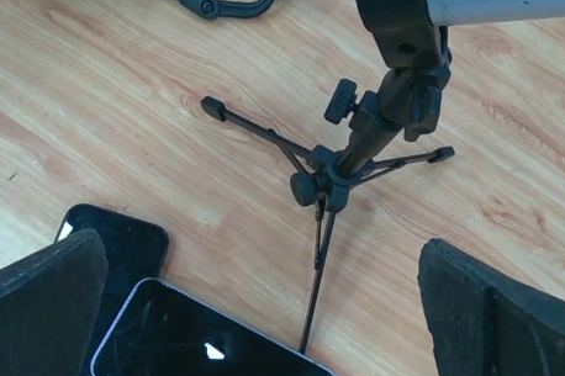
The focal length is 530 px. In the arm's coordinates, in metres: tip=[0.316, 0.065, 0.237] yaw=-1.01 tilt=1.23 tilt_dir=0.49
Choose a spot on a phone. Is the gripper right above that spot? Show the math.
Phone: pixel (183, 360)
Spot straight below the gripper: (216, 316)
Offset right in the image ≈ -0.019 m
Offset up in the image ≈ -0.027 m
Image right, in the arm's axes = (cos(yaw), sin(yaw)) = (cos(-1.01), sin(-1.01)) = (0.532, -0.847)
Image up, in the arm's axes = (-sin(yaw), cos(yaw)) = (0.847, 0.532)
Move = offset right × image right + offset up × image up = -0.019 × (0.532, -0.847) + (-0.027) × (0.847, 0.532) = (-0.033, 0.002) m
New position = tip + move = (0.316, 0.065) + (-0.033, 0.002) = (0.283, 0.067) m
Length of the move = √((-0.033)² + 0.002²) = 0.033 m
Lined up (within 0.02 m)? 0.033 ≥ 0.02, so no
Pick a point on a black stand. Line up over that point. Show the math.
Black stand: pixel (392, 110)
Spot straight below the gripper: (216, 316)
Offset right in the image ≈ 0.062 m
Offset up in the image ≈ 0.070 m
Image right, in the arm's axes = (cos(yaw), sin(yaw)) = (cos(-1.01), sin(-1.01)) = (0.532, -0.847)
Image up, in the arm's axes = (-sin(yaw), cos(yaw)) = (0.847, 0.532)
Move = offset right × image right + offset up × image up = 0.062 × (0.532, -0.847) + 0.070 × (0.847, 0.532) = (0.092, -0.015) m
New position = tip + move = (0.316, 0.065) + (0.092, -0.015) = (0.408, 0.050) m
Length of the move = √(0.092² + (-0.015)²) = 0.093 m
Lined up before moving (within 0.02 m)? 0.093 ≥ 0.02, so no
